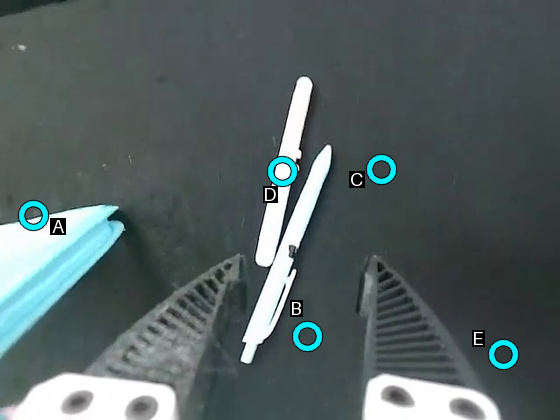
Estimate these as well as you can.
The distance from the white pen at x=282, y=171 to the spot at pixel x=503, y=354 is 16.1 centimeters.
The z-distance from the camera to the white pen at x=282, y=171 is 26.0 centimeters.
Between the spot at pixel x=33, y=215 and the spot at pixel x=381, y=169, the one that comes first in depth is the spot at pixel x=381, y=169.
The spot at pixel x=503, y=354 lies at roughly 19.8 centimeters from the camera.
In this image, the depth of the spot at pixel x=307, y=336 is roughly 22.2 centimeters.
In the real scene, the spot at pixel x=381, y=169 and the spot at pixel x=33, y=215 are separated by 25.2 centimeters, point to point.
